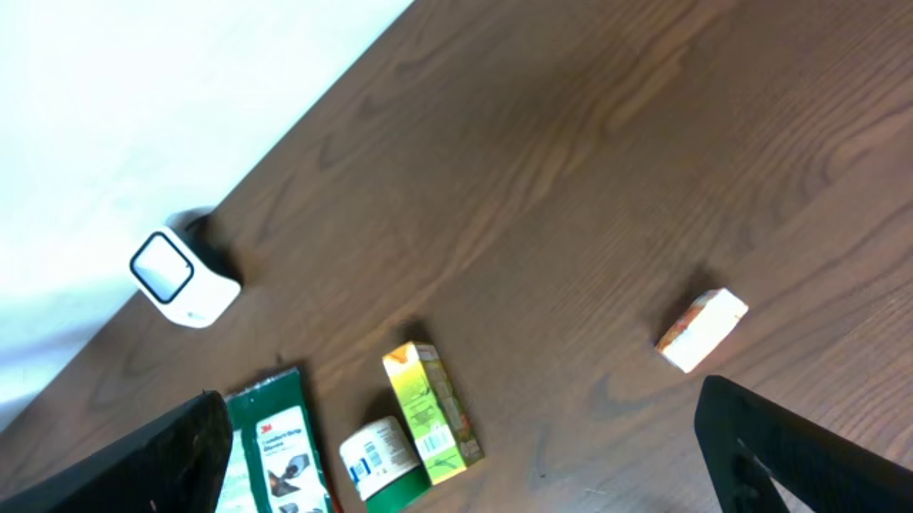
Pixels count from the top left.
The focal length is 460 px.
how should u move the fingers to reach the small yellow-green box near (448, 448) (side, height, depth)
Use centimetres. Answer: Left 1 cm / down 27 cm / forward 25 cm
